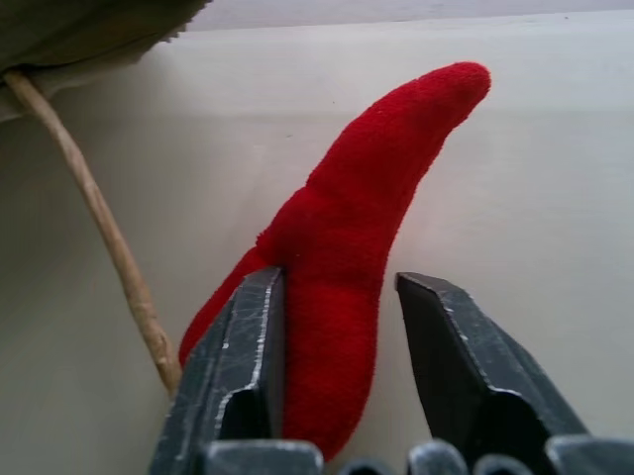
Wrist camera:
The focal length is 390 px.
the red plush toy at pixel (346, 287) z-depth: 9.1 centimetres.
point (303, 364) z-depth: 8.3 centimetres.
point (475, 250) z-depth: 11.6 centimetres.
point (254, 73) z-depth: 16.4 centimetres.
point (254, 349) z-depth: 6.3 centimetres.
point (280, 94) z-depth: 15.8 centimetres.
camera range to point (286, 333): 8.7 centimetres.
